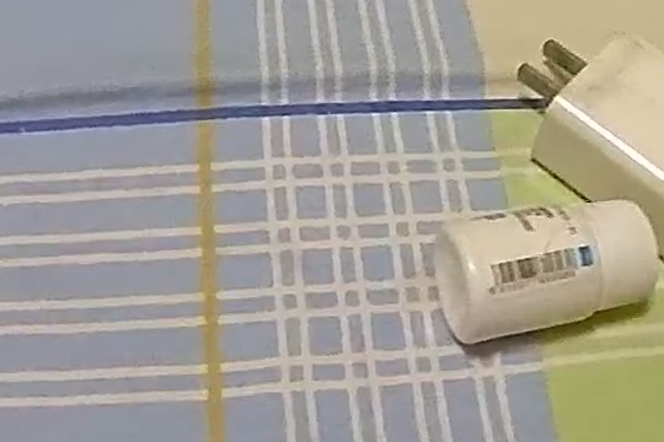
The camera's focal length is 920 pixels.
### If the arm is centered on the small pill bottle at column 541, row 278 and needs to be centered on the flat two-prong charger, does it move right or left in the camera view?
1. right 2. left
1.

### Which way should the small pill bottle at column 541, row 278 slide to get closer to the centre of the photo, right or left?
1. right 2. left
2.

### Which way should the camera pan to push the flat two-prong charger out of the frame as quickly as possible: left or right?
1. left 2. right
1.

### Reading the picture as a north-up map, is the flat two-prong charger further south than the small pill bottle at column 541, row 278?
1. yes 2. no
2.

